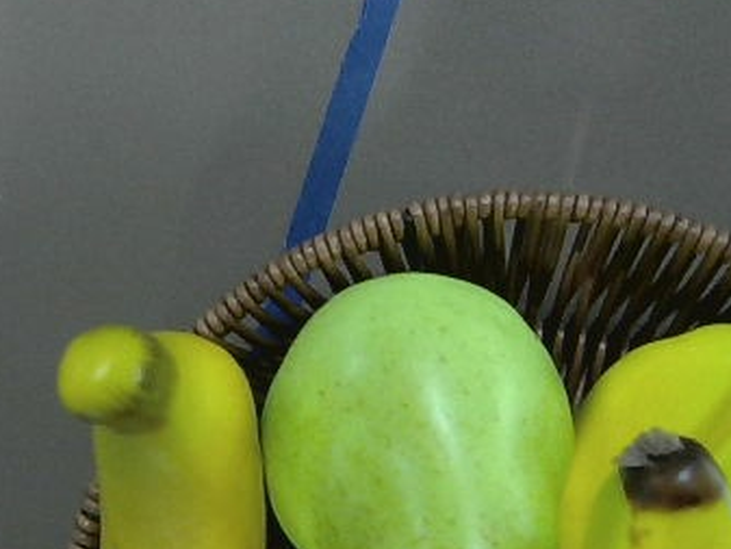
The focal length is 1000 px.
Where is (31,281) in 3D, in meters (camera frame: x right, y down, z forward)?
(-0.098, 0.002, 0.288)

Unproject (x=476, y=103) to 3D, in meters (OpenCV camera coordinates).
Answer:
(0.031, -0.048, 0.283)

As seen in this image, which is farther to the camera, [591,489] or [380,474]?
[591,489]

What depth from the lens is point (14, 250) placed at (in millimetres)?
287

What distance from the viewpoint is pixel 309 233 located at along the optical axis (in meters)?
0.29

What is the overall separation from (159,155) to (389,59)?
71 mm

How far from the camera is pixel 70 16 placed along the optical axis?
28.1 centimetres

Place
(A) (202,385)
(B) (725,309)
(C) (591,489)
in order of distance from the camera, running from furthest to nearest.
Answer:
(B) (725,309)
(C) (591,489)
(A) (202,385)

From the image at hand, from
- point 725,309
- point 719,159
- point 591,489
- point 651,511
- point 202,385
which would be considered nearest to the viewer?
point 651,511

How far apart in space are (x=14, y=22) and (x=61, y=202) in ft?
0.18

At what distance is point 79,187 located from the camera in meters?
0.28

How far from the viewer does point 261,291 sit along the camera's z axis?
24.7 cm

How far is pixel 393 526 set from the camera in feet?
0.68

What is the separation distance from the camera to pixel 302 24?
0.28 meters

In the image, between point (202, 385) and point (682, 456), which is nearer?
point (682, 456)

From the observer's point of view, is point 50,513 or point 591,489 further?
point 50,513

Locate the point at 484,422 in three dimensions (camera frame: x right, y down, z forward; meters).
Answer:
(0.025, 0.031, 0.217)

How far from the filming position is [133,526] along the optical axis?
211 mm

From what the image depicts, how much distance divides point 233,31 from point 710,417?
0.523 ft

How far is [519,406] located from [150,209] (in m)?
0.12

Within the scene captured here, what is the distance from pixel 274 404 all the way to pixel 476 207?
6.7cm

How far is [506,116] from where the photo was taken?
0.931 ft

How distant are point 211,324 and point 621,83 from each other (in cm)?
13.2
